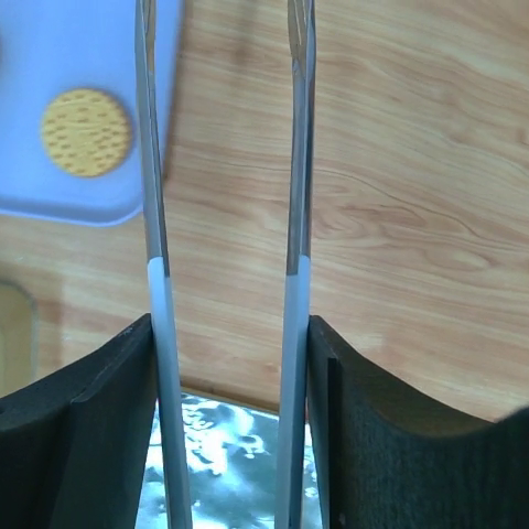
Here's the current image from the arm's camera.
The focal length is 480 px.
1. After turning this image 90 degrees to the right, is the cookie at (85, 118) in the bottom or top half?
top
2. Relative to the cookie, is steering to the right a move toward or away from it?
away from
